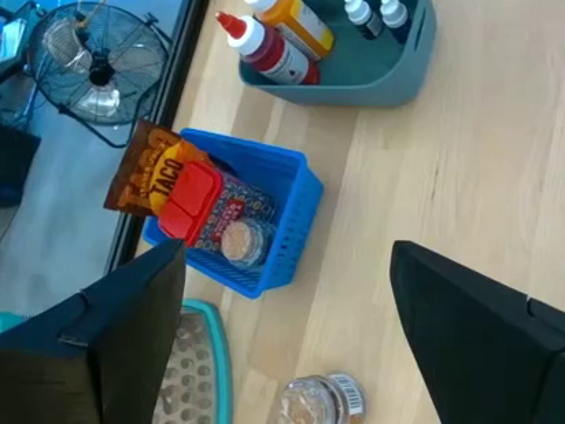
Determine if the brown taco packet is positioned left of the end effector. (yes/no)

yes

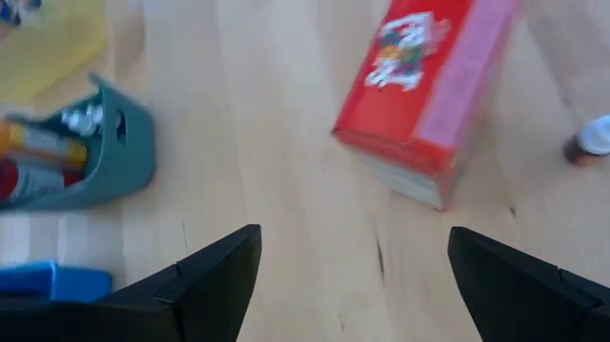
Determine if the yellow tray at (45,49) is positioned left of the end effector. (yes/no)

yes

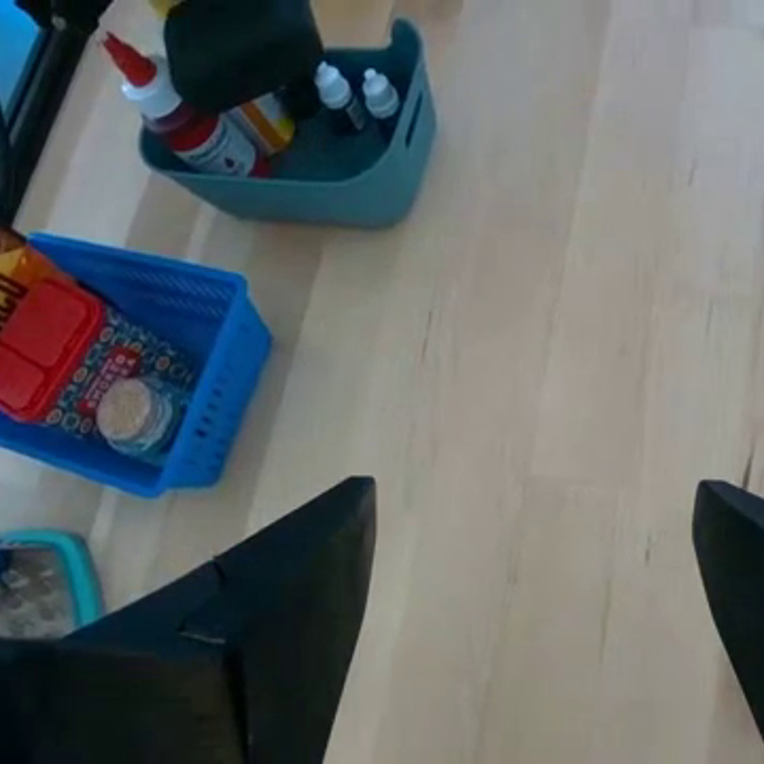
Determine if the blue slatted plastic tray at (181,298) is positioned left of the end effector. (yes/no)

yes

